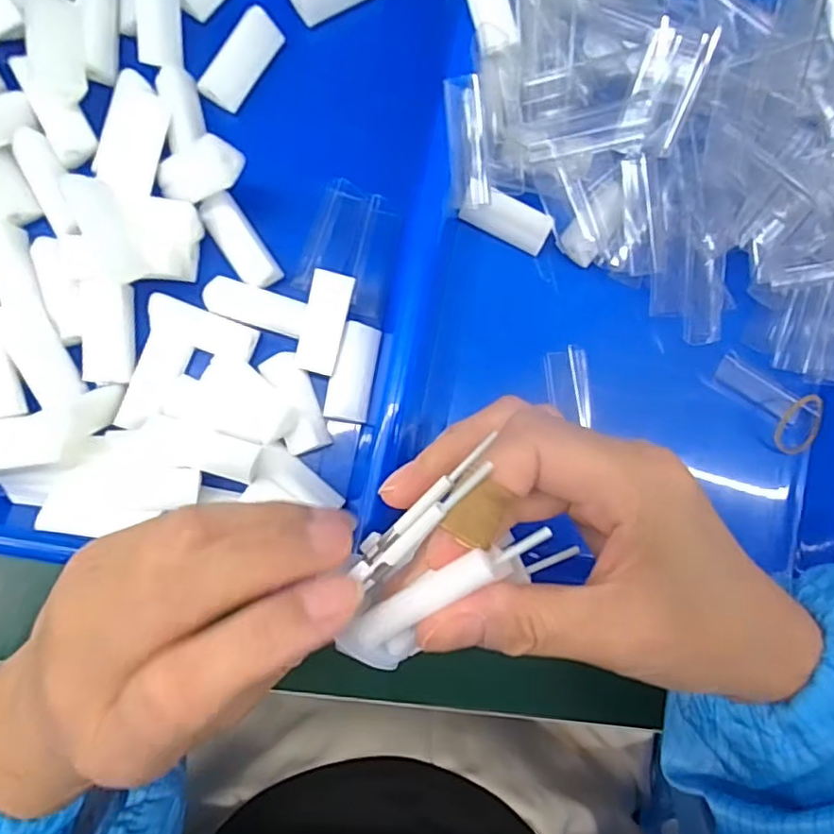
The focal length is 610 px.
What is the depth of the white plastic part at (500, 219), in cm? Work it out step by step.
Edge pixels: (462, 205), (543, 246)
Actual span ≈ 4.5 cm
Apparent span = √((543 − 462)² + (246 − 205)²) = 91 px
Distance from the camera = focal length × actual span / apparent span = 610 × 4.5 / 91 = 30.2 cm
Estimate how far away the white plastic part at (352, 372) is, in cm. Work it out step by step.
Edge pixels: (361, 322), (342, 422)
Actual span ≈ 4.7 cm
Apparent span = √((361 − 342)² + (422 − 322)²) = 102 px
Distance from the camera = focal length × actual span / apparent span = 610 × 4.7 / 102 = 28.1 cm
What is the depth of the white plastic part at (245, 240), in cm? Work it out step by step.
Edge pixels: (207, 198), (269, 287)
Actual span ≈ 5.0 cm
Apparent span = √((269 − 207)² + (287 − 198)²) = 108 px
Distance from the camera = focal length × actual span / apparent span = 610 × 5.0 / 108 = 28.2 cm
